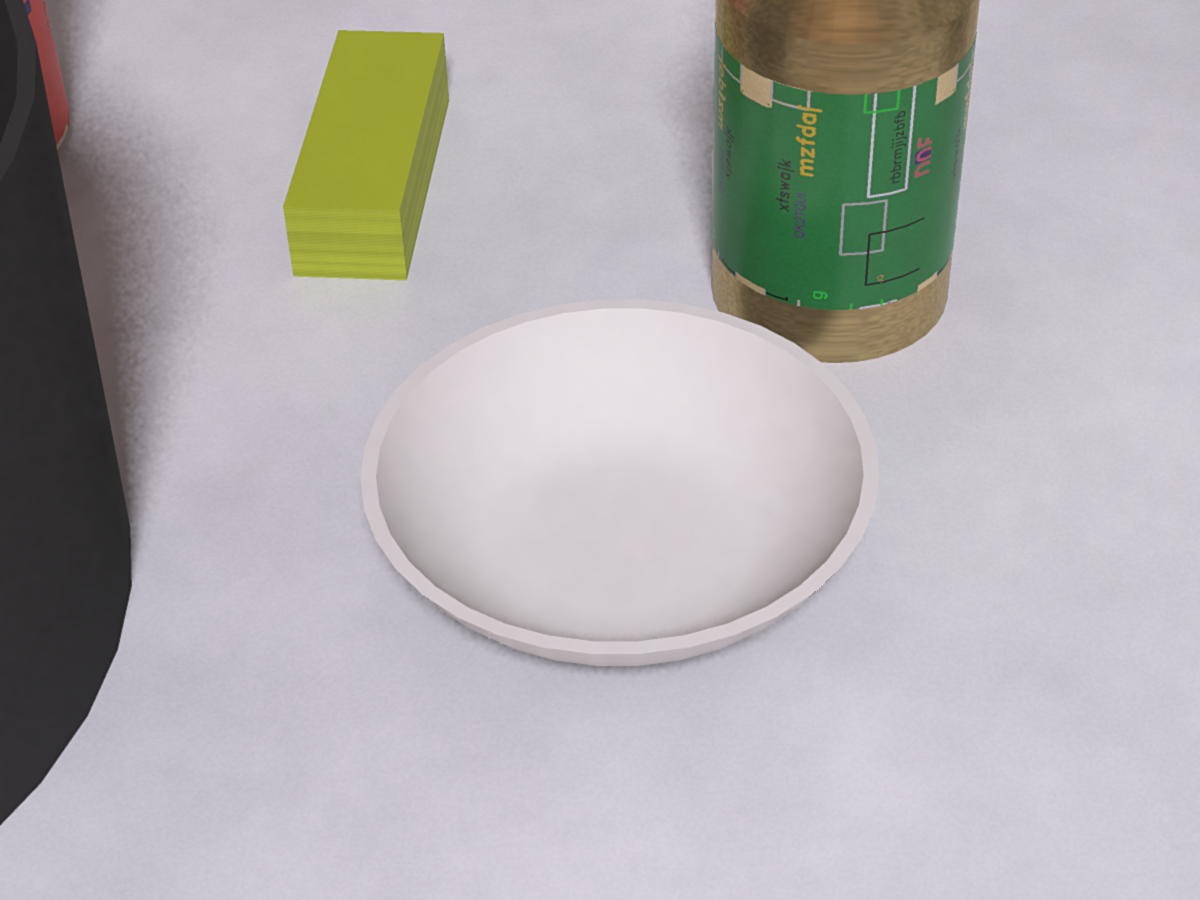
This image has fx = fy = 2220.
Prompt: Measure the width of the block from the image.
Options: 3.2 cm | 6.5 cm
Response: 3.2 cm

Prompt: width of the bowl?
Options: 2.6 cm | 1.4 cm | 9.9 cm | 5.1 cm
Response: 9.9 cm

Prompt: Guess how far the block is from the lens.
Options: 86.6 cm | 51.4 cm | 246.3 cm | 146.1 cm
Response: 51.4 cm

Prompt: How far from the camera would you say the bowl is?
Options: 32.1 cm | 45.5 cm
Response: 45.5 cm

